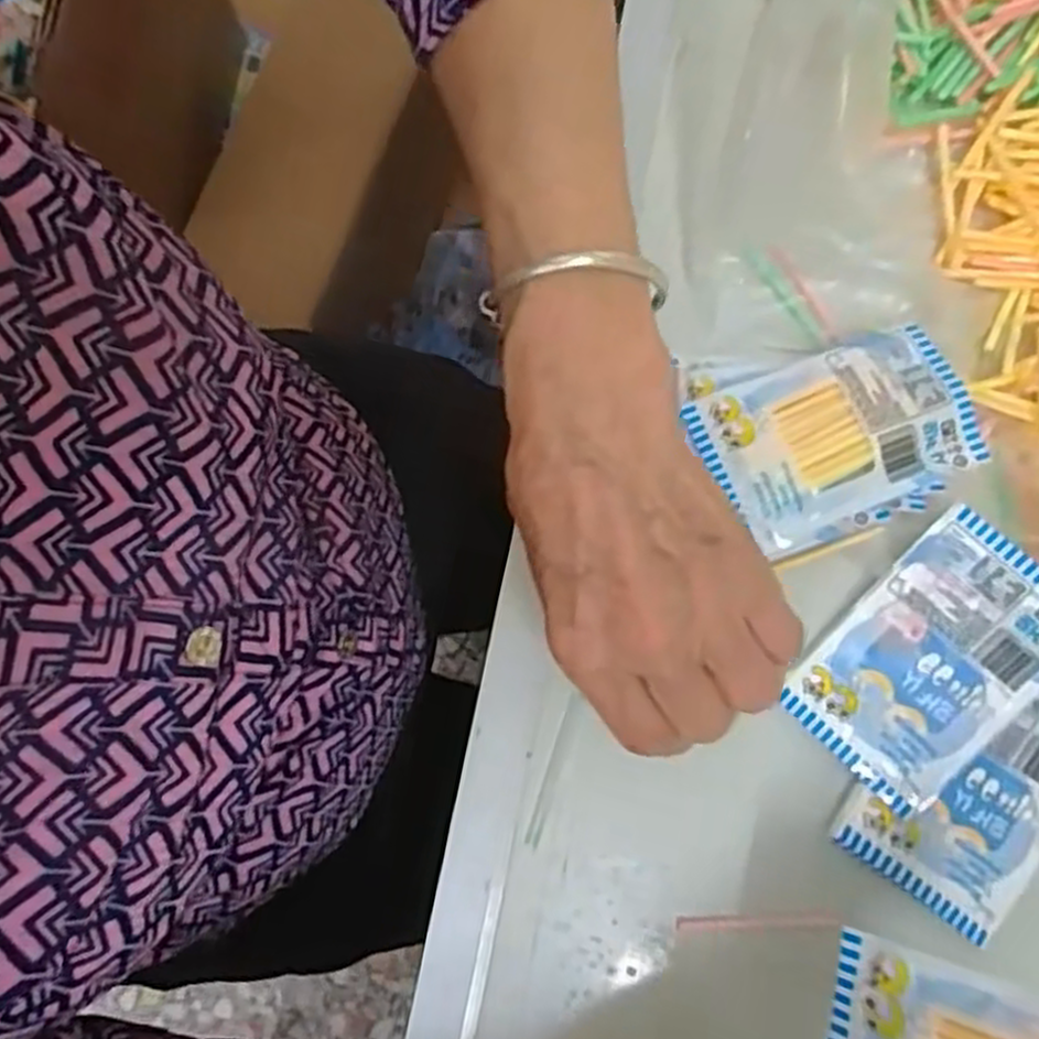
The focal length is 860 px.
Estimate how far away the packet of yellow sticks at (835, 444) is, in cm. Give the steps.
Opposite edges: (706, 470), (964, 384)
Real size ≈ 10.8 cm
Apparent size = √((964 − 706)² + (470 − 384)²) = 272 px
Distance from the camera = focal length × real size ÷ apparent size = 860 × 10.8 ÷ 272 = 34.1 cm
